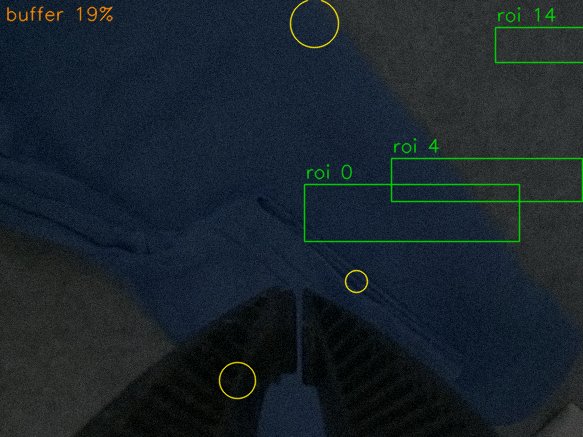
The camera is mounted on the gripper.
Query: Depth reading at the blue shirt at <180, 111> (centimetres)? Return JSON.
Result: {"result_cm": 22.9}
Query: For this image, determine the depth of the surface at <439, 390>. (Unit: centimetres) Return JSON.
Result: {"result_cm": 9.8}
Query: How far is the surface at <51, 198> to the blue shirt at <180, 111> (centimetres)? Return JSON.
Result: {"result_cm": 5.5}
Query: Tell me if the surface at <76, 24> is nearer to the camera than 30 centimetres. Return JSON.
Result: {"result": true}
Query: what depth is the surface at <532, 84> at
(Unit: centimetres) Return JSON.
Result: {"result_cm": 23.8}
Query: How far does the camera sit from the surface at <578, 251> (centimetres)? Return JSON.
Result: {"result_cm": 25.0}
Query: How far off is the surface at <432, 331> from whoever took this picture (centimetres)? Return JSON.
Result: {"result_cm": 23.7}
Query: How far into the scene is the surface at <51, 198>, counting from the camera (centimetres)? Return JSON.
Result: {"result_cm": 22.4}
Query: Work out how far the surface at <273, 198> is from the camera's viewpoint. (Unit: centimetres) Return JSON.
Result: {"result_cm": 23.5}
